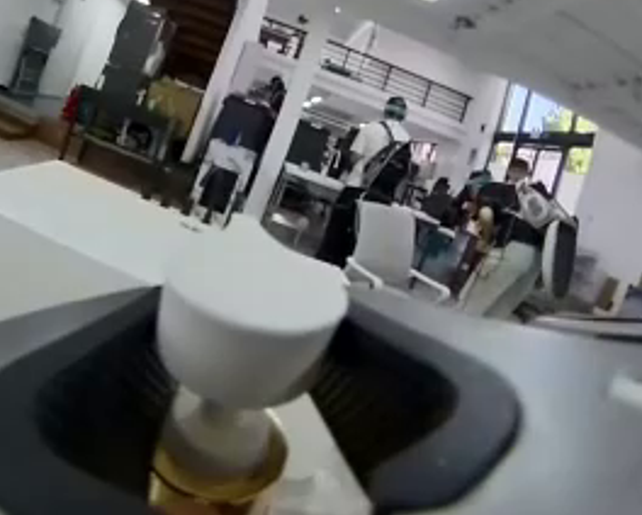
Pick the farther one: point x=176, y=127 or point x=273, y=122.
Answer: My answer is point x=273, y=122.
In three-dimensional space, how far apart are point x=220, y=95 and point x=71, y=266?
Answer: That's roughly 3.66 metres.
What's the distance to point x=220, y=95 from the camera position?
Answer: The camera is 3.96 metres from point x=220, y=95.
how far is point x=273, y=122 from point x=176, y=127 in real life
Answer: Straight line: 1.13 metres.
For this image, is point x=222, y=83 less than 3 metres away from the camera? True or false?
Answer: false
